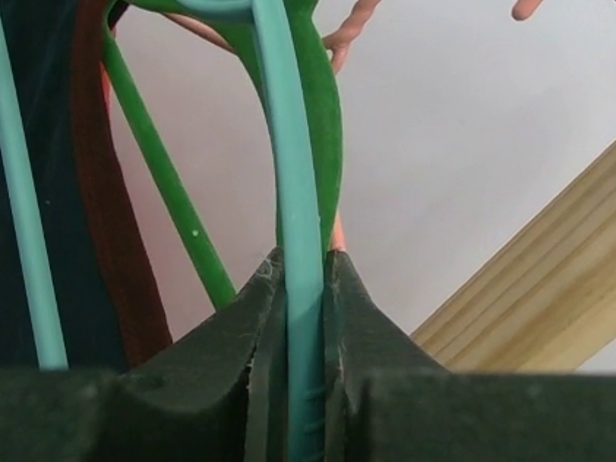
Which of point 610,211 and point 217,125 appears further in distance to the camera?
point 217,125

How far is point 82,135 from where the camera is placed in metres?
0.223

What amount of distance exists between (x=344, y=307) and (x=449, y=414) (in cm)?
7.2

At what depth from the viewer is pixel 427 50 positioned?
12.43 inches

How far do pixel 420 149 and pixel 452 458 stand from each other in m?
0.306

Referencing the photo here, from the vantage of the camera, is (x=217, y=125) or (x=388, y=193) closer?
(x=388, y=193)

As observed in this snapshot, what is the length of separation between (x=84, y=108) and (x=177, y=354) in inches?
6.30

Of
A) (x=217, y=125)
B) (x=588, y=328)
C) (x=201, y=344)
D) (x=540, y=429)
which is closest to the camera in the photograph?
(x=540, y=429)

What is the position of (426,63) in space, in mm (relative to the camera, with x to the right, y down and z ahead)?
(61, -87, 317)

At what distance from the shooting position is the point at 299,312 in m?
0.114

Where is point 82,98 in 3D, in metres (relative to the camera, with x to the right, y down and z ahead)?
(-0.079, -0.047, 0.222)

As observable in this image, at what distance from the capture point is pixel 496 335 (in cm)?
20.2

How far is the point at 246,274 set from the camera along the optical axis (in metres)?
0.374

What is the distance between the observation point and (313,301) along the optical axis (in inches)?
4.82

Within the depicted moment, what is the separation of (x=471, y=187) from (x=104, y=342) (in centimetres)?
19.5

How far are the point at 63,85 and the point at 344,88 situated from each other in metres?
0.154

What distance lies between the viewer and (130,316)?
9.04 inches

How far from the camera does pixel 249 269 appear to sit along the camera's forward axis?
1.226 feet

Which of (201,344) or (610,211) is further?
(610,211)

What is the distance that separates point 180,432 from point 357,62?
302mm

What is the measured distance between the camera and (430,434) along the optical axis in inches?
1.28

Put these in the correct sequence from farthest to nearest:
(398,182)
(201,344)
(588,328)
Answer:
(398,182) > (588,328) > (201,344)

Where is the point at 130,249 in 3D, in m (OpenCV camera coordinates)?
(-0.063, 0.006, 0.231)
